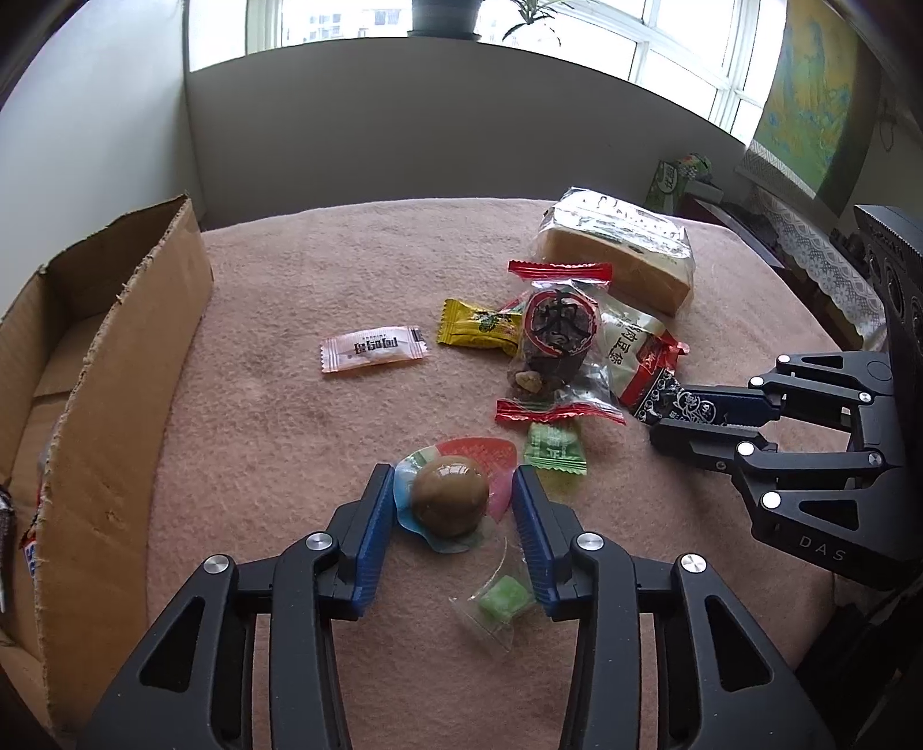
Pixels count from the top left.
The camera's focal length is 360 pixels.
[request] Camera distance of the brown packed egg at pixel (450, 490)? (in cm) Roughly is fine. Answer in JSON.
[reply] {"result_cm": 11}
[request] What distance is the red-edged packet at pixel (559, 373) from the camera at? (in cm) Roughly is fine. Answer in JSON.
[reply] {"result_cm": 15}
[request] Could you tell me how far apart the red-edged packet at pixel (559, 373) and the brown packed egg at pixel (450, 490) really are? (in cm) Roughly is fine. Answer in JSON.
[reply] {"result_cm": 7}
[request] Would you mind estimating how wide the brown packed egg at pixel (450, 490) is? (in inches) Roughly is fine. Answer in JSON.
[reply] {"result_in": 1}
